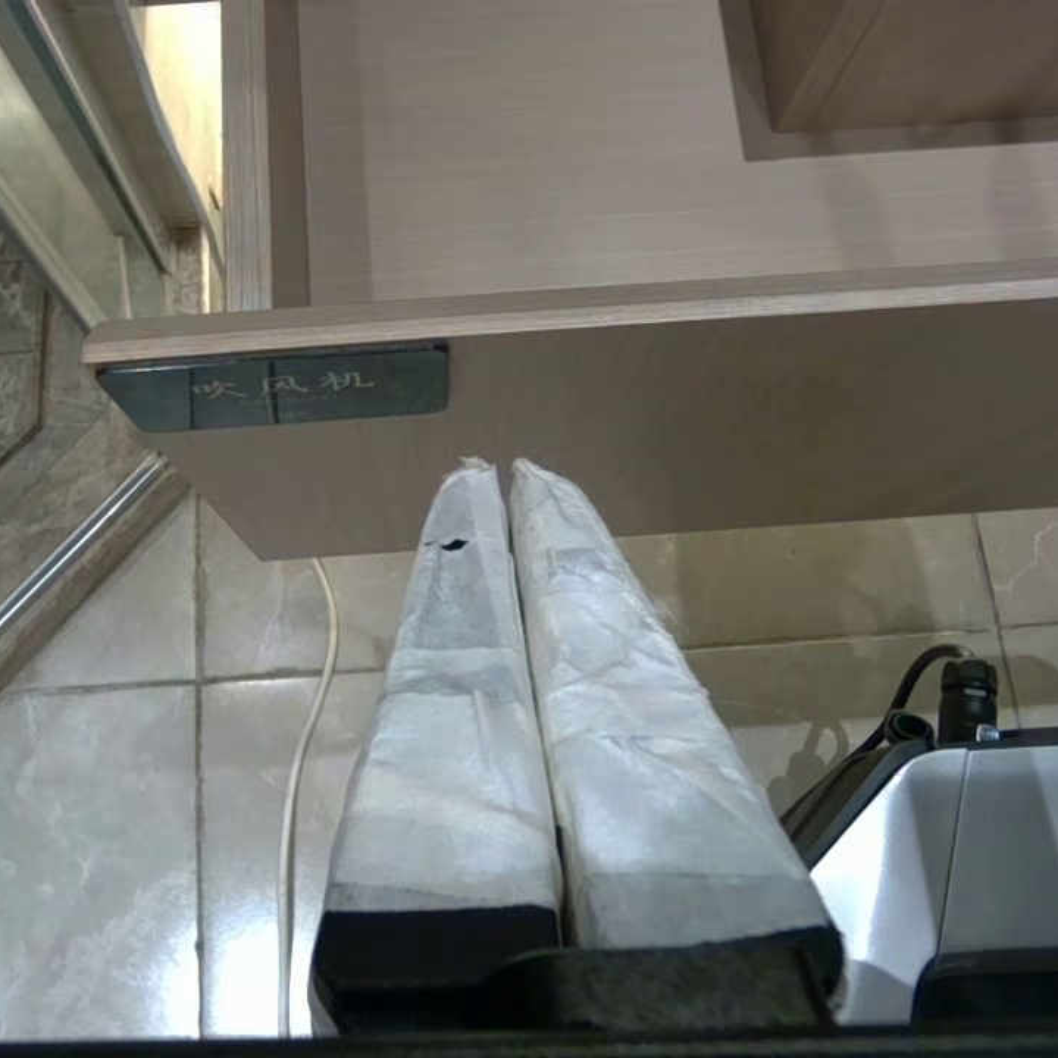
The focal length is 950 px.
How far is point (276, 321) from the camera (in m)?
0.256
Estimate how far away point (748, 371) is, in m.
0.283
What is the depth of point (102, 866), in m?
0.623
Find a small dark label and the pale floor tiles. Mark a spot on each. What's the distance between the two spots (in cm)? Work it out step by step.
Small dark label: pixel (278, 387), depth ~ 27.0 cm
Pale floor tiles: pixel (66, 822), depth ~ 63.0 cm
Difference in the image plane ~ 29.4 cm
Depth difference = 63.0 - 27.0 = 36.0 cm
Straight-line distance = sqrt(difference in the image plane**2 + depth difference**2) = sqrt(29.4**2 + 36.0**2) = 46.5 cm
